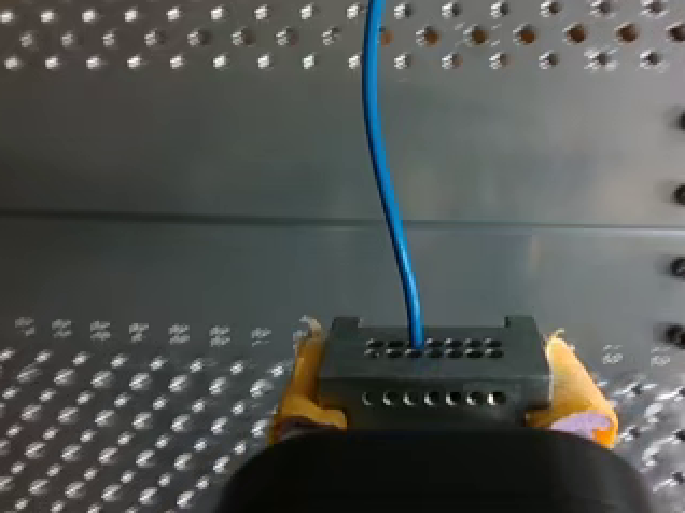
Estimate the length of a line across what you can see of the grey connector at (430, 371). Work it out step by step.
Physical size: about 4.1 cm
Edge pixels: (319, 373), (547, 370)
Size in the image = sqrt((547 - 319)^2 + (373 - 370)^2) = 228 px
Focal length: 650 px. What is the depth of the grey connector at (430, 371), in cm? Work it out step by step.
Depth = focal length * physical size / size in the image = 650 * 4.1 / 228 = 11.7 cm
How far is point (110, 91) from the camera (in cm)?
29.2
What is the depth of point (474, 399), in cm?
11.8
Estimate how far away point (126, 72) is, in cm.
29.0
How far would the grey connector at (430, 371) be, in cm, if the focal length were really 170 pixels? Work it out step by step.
Depth = focal length * physical size / size in the image = 170 * 4.1 / 228 = 3.1 cm
